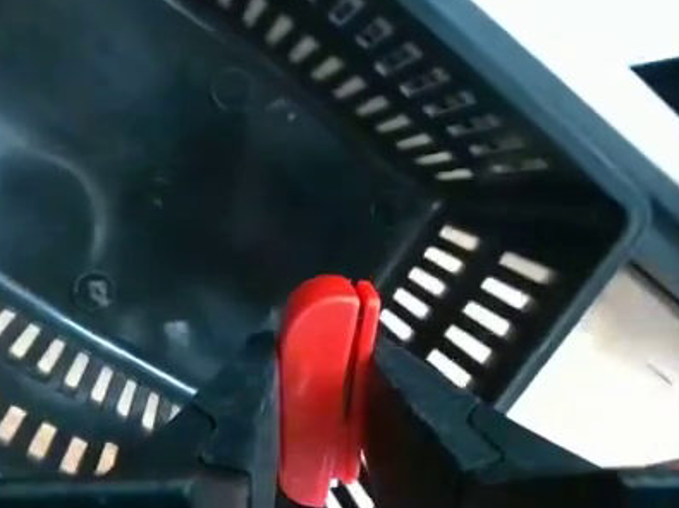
Question: Is the spot at (11,122) at less than 20 cm from the camera?
Answer: yes

Question: distance the spot at (217,272) and the spot at (401,146)
Tell me briefly.
Answer: My estimate is 5.7 cm.

Question: Let me know the depth of the spot at (401,146). Tell me briefly.
Answer: Depth: 14.2 cm.

Question: What's the straight distance from the spot at (494,289) over to the spot at (612,133)? Tell me briefly.
Answer: That's roughly 4.7 cm.

Question: Where along the depth axis is the spot at (612,133), counting from the camera? Tell me briefly.
Answer: Looks like 13.7 cm.

